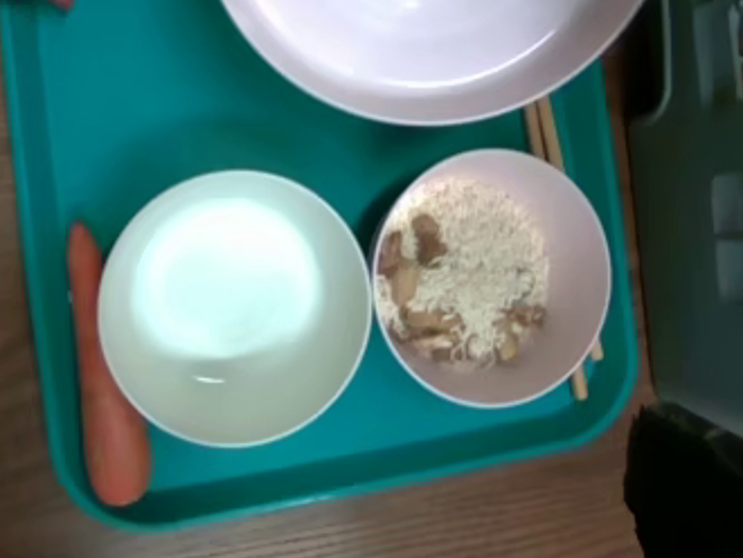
the carrot offset left or right (cm; positive means right) = -7.6
lateral correction for the white bowl at pixel (233, 280) (cm; positive means right) = -2.5
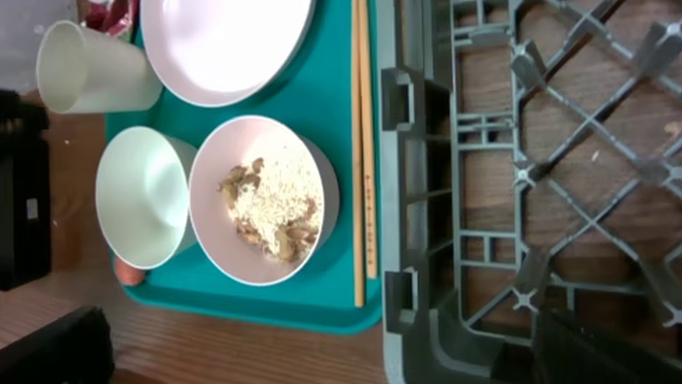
the white bowl at pixel (146, 162) offset left or right (cm; count right as positive) = -16.4
lateral correction for the pale pink bowl at pixel (238, 260) (cm; positive means right) = -6.6
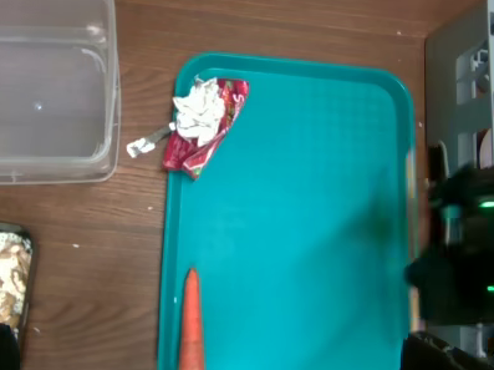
the red-and-white wrapper offset left or right (cm; positive means right) = -2.5
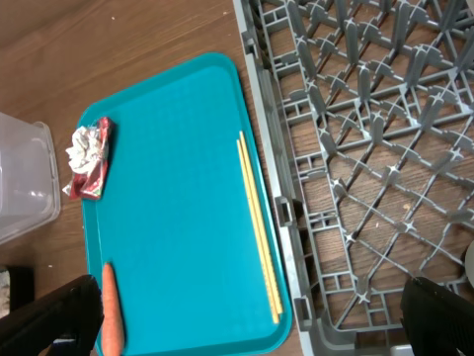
the carrot offset left or right (cm; use signs: + is right) = -19.5
